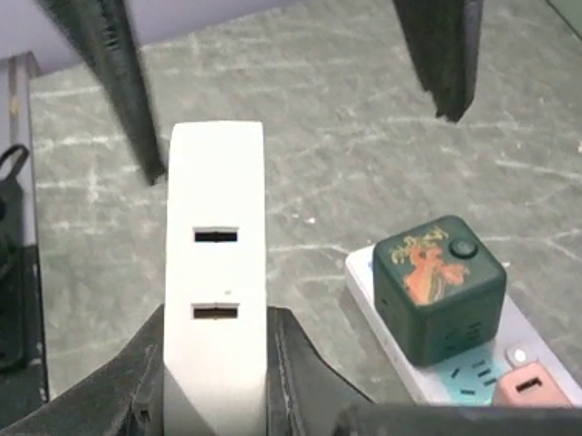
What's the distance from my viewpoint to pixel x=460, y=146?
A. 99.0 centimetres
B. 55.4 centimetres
B.

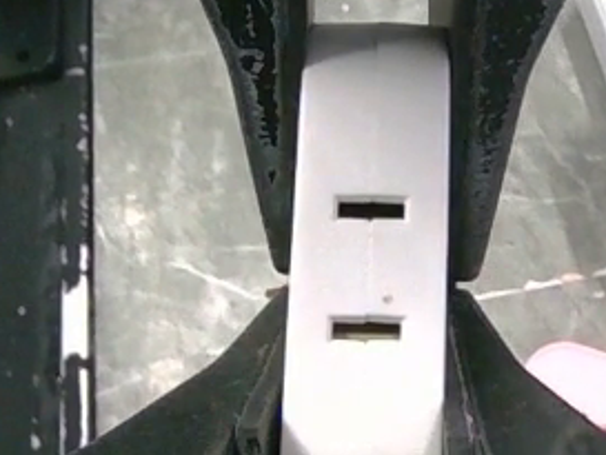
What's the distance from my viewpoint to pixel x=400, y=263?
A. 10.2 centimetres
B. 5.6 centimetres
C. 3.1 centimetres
A.

